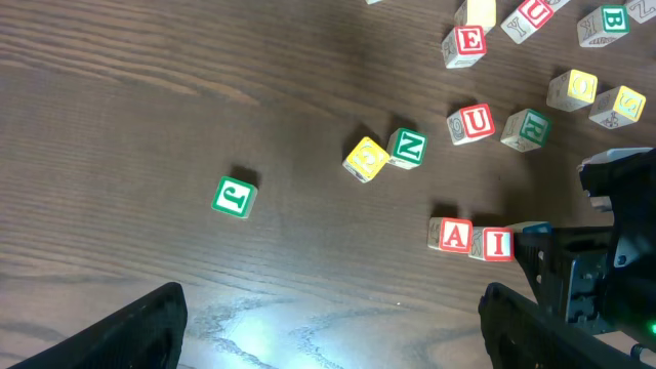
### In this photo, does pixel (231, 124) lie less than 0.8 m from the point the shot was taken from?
Yes

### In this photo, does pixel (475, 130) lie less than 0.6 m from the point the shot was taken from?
Yes

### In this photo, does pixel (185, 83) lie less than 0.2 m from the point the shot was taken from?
No

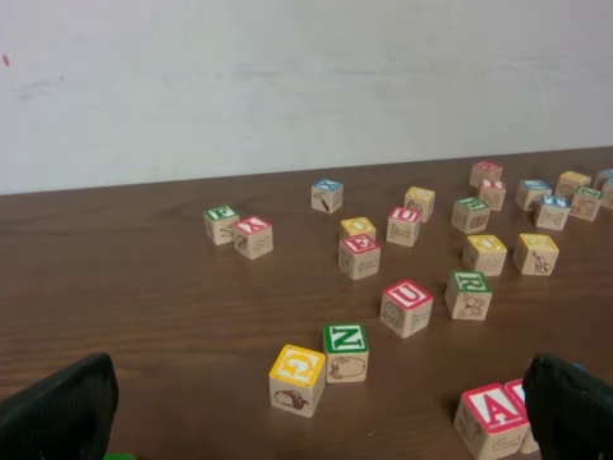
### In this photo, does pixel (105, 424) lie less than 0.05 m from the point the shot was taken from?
No

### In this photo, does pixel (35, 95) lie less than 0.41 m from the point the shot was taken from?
No

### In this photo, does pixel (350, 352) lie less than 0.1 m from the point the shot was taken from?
No

